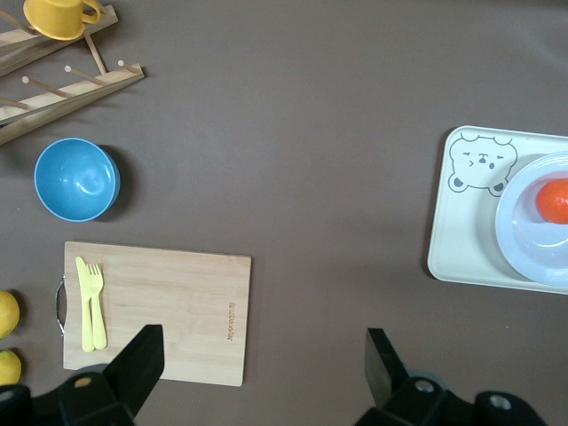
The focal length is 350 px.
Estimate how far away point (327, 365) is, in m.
0.620
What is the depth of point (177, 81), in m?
0.579
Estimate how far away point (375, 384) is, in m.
0.133
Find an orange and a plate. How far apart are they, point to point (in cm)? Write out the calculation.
Orange: at (553, 195), depth: about 53.8 cm
Plate: at (533, 243), depth: about 58.8 cm
Gap in the image plane: about 8.0 cm
Depth gap = 58.8 - 53.8 = 5.0 cm
Distance = sqrt(gap in the image plane^2 + depth gap^2) = sqrt(8.0^2 + 5.0^2) = 9.4 cm
